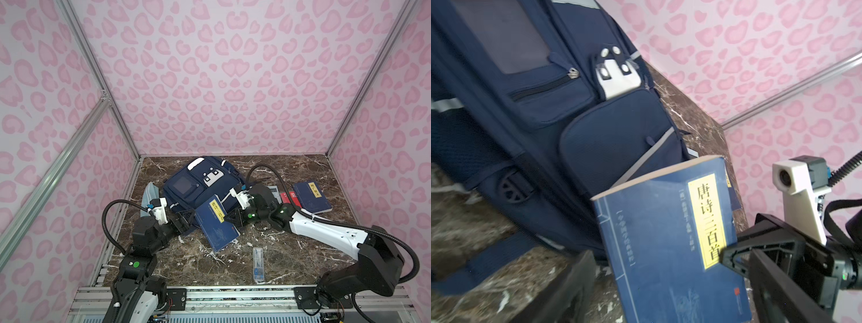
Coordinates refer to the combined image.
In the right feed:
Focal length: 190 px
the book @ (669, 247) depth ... 0.19 meters.
